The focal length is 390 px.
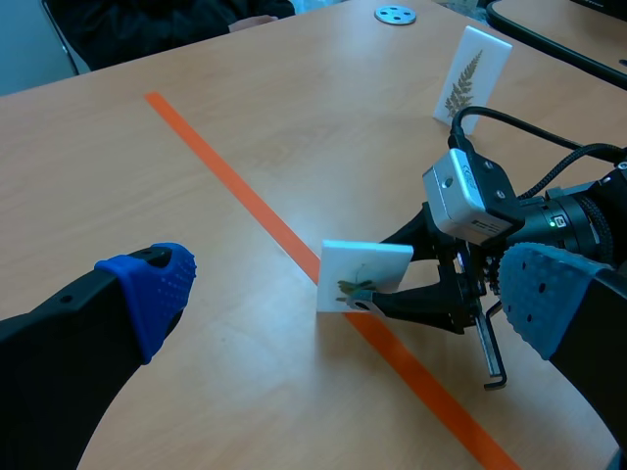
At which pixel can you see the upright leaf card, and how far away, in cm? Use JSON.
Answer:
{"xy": [363, 274], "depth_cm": 27.4}

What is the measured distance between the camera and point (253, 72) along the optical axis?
1.784 ft

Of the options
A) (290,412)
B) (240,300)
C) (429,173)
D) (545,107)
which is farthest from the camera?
(545,107)

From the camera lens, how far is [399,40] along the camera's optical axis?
63.1 cm

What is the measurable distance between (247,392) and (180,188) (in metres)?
0.223

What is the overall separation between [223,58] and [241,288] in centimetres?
39.5

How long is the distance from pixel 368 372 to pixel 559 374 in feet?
0.502

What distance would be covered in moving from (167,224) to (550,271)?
0.346 m

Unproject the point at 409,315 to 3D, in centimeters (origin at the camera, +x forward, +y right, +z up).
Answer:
(26.3, 6.4, -5.0)

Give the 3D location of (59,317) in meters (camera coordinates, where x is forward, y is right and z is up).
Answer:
(0.068, -0.046, -0.013)

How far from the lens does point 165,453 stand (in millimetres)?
255

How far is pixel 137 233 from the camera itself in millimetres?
363

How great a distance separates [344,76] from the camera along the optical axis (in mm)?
553

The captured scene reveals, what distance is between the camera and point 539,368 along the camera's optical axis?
0.305 m

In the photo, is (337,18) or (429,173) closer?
(429,173)

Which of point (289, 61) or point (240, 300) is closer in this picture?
point (240, 300)

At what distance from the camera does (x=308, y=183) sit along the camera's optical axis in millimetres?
416

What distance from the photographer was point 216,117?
0.476 m
